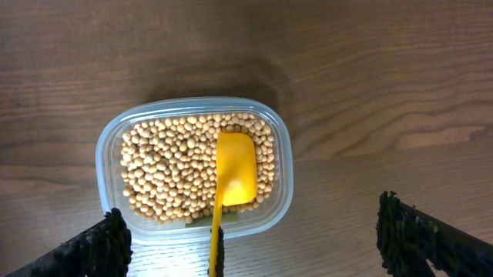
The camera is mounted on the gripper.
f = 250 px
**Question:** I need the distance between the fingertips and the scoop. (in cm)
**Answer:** approx. 11.8 centimetres

